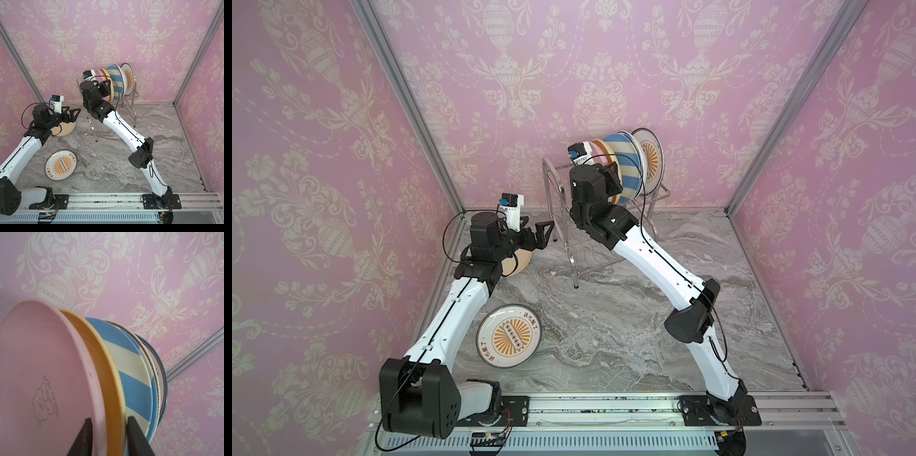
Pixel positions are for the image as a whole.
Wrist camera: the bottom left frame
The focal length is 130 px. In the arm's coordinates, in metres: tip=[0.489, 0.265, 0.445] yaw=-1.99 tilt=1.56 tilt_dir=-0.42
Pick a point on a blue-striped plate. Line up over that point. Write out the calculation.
Blue-striped plate: at (136, 392)
Spot straight below the gripper: (107, 424)
Offset right in the picture ≈ 0.048 m
Offset up in the picture ≈ 0.063 m
Picture right, in the arm's axes = (cos(yaw), sin(yaw)) = (cos(-1.99), sin(-1.99)) = (-0.407, -0.913)
Picture up, in the arm's axes = (-sin(yaw), cos(yaw)) = (0.913, -0.407)
Move = offset right × picture right + offset up × picture up = 0.048 × (-0.407, -0.913) + 0.063 × (0.913, -0.407) = (0.038, -0.069) m
Goal = tip + move = (0.489, 0.265) + (0.038, -0.069) = (0.527, 0.196) m
Length of the move = √(0.038² + (-0.069)²) = 0.079 m
Lined up already (within 0.02 m)? 0.079 ≥ 0.02, so no
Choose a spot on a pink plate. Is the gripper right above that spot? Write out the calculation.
Pink plate: at (42, 365)
Spot straight below the gripper: (107, 424)
Offset right in the picture ≈ -0.060 m
Offset up in the picture ≈ 0.054 m
Picture right, in the arm's axes = (cos(yaw), sin(yaw)) = (cos(-1.99), sin(-1.99)) = (-0.407, -0.913)
Picture up, in the arm's axes = (-sin(yaw), cos(yaw)) = (0.913, -0.407)
Move = offset right × picture right + offset up × picture up = -0.060 × (-0.407, -0.913) + 0.054 × (0.913, -0.407) = (0.074, 0.033) m
Goal = tip + move = (0.489, 0.265) + (0.074, 0.033) = (0.563, 0.298) m
Length of the move = √(0.074² + 0.033²) = 0.081 m
Lined up (within 0.02 m)? 0.081 ≥ 0.02, so no
